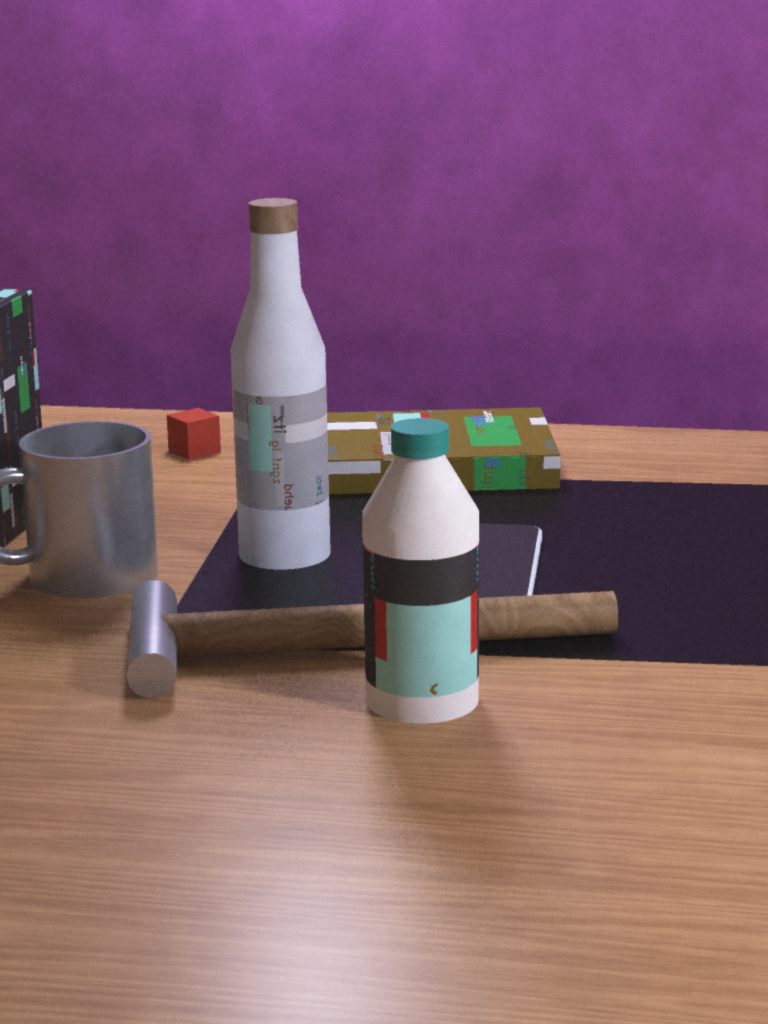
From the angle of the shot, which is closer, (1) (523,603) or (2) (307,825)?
(2) (307,825)

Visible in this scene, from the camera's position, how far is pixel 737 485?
4.443 feet

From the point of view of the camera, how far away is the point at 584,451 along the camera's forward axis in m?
1.44

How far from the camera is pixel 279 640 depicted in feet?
3.50

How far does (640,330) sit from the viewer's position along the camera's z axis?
1659 mm

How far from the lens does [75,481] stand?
44.93 inches

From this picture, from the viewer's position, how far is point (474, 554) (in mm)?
977

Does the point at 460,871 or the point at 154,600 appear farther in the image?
the point at 154,600

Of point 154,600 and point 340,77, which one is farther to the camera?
point 340,77

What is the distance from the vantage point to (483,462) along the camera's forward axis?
1346 mm

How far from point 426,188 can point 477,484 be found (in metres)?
0.40

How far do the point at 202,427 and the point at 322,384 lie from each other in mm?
268

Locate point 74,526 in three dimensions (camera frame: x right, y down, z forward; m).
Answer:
(-0.190, 0.009, 1.151)

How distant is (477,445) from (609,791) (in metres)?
0.49

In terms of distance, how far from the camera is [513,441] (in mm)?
1379

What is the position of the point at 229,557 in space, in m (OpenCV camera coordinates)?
(-0.101, 0.030, 1.229)

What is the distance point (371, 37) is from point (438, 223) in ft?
0.56
